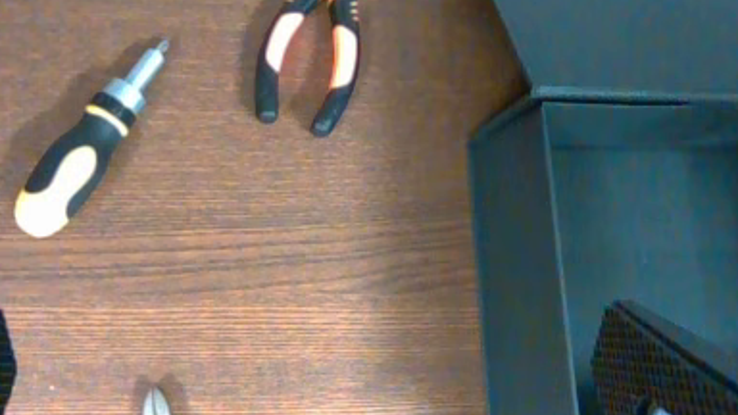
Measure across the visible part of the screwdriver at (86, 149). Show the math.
Actual span ≈ 11.9 cm
Edge pixels: (25, 229), (168, 43)
Apparent span = √((168 − 25)² + (229 − 43)²) = 235 px
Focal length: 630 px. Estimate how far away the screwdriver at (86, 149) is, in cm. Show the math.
Distance = focal length × actual span ÷ apparent span = 630 × 11.9 ÷ 235 = 31.9 cm
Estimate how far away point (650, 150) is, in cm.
36.4
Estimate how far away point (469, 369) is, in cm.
32.0
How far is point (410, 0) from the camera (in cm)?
37.4
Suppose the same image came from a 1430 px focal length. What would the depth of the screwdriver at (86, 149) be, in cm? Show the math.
Distance = focal length × actual span ÷ apparent span = 1430 × 11.9 ÷ 235 = 72.4 cm
